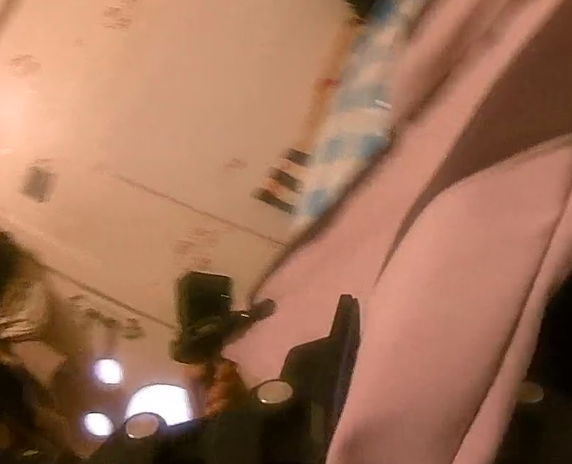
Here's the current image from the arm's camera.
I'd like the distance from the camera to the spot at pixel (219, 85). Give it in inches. around 45.4 inches
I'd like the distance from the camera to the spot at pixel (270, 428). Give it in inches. around 3.1 inches
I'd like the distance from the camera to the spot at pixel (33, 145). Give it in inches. around 43.6 inches
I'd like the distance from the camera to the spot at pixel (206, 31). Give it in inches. around 45.6 inches
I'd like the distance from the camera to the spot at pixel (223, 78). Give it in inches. around 45.4 inches
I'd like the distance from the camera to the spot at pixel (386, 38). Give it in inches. around 34.5 inches
